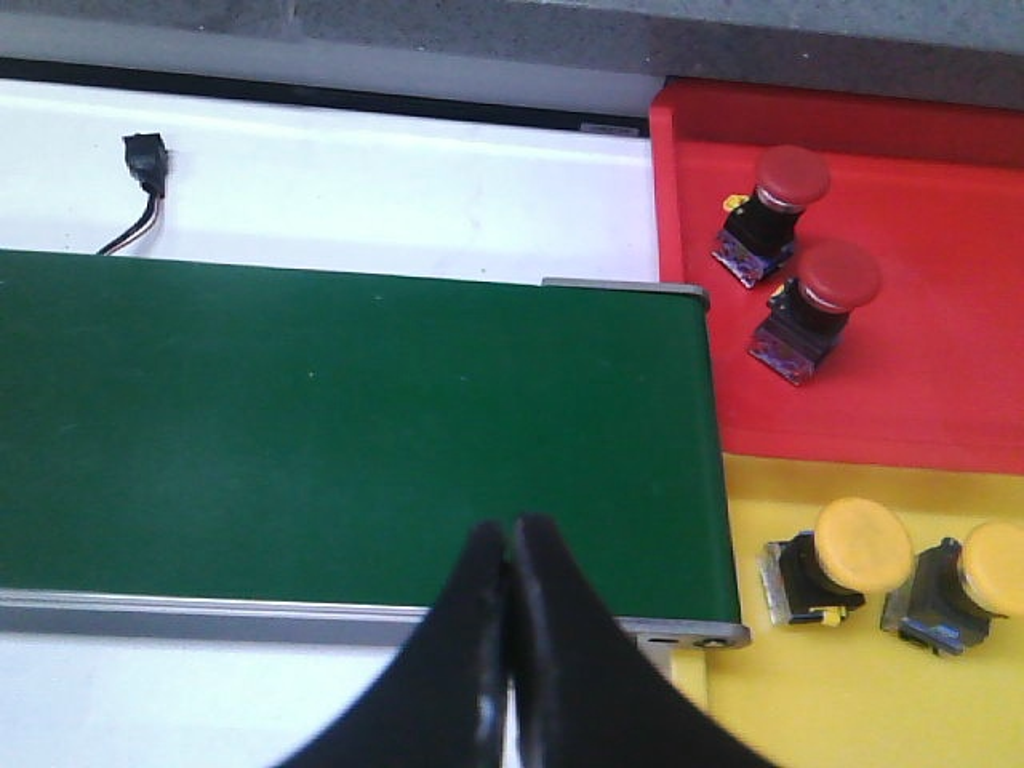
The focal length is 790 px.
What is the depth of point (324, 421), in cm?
32.2
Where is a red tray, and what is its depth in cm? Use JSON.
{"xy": [922, 383], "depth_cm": 42.5}
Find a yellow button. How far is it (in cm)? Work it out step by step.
Pixel: (861, 543)
Edges: (815, 544), (911, 544)
Size in the image = 911 - 815 = 96 px
True size ≈ 3.6 cm
Distance from the camera = focal length · true size / size in the image = 790 · 3.6 / 96 = 29.6 cm
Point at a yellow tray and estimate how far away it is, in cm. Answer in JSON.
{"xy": [840, 696], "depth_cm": 34.3}
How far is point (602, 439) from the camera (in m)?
0.327
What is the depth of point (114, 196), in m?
0.457
